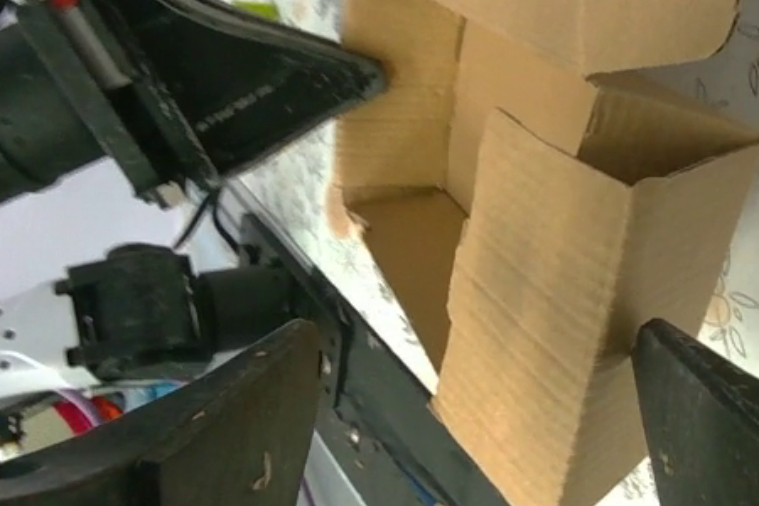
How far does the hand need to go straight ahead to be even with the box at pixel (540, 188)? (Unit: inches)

1.0 inches

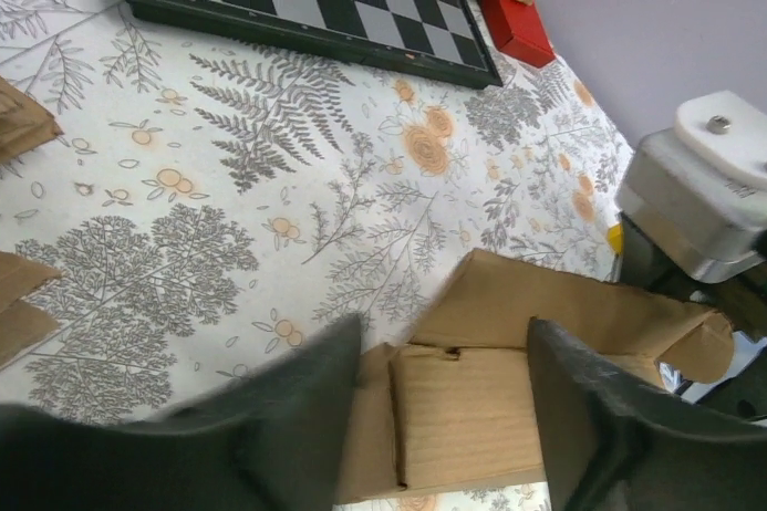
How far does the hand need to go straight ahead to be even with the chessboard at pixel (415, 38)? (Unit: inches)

12.7 inches

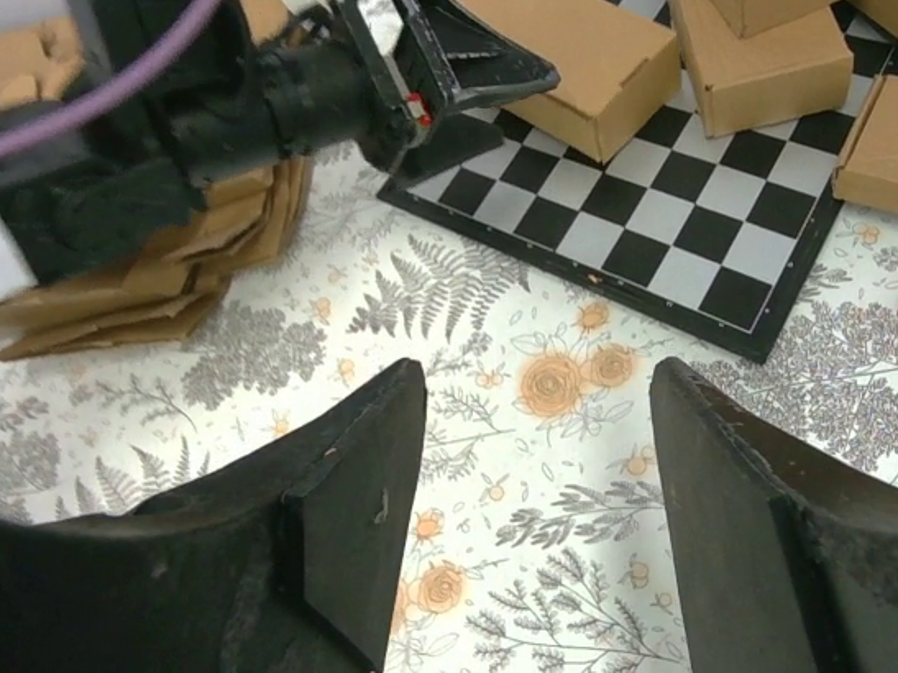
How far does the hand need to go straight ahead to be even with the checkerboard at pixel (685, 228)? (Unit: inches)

10.0 inches

